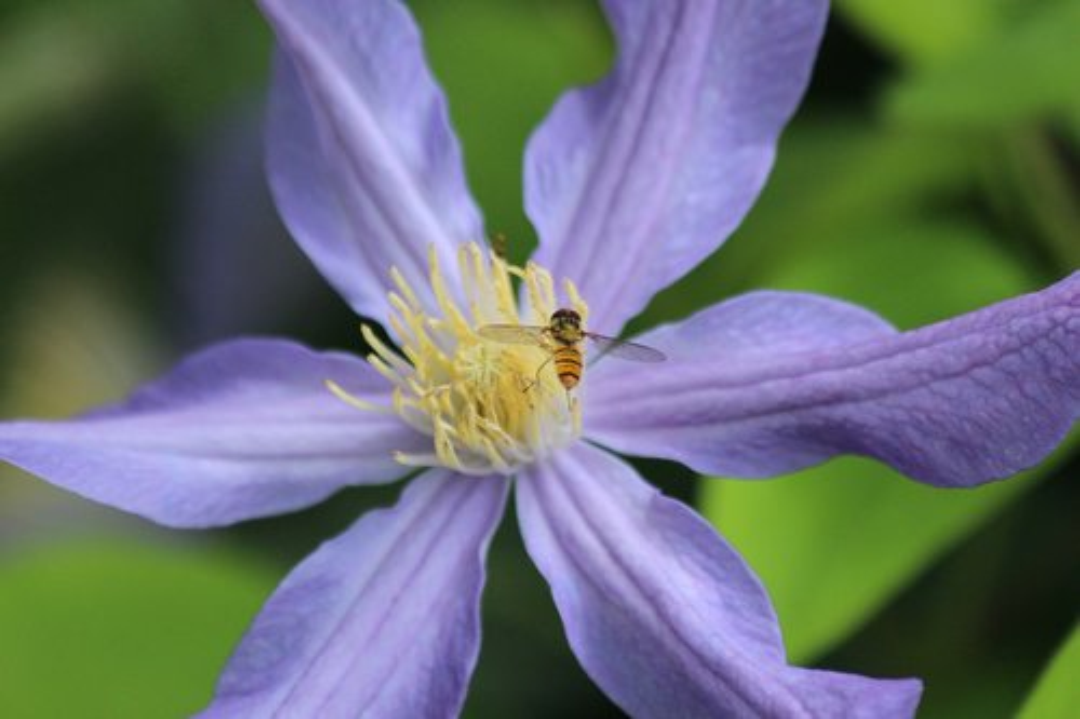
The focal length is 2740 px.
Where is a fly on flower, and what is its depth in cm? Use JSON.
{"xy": [567, 344], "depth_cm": 24.9}
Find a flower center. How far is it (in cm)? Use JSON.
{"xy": [476, 368], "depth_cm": 25.9}
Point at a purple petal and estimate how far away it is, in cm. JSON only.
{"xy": [670, 605], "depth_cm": 23.6}
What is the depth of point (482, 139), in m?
0.326
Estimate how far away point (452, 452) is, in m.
0.252
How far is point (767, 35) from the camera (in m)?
0.255
